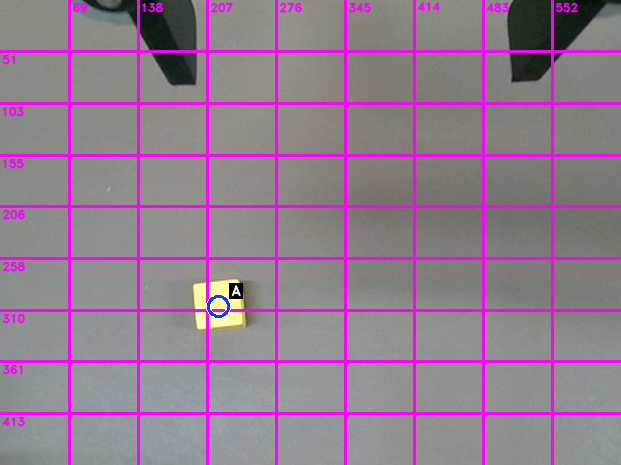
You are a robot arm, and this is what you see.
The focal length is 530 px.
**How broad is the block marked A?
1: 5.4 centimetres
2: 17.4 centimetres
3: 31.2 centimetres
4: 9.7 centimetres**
1

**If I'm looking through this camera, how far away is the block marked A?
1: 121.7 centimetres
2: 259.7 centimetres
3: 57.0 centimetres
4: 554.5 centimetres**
3

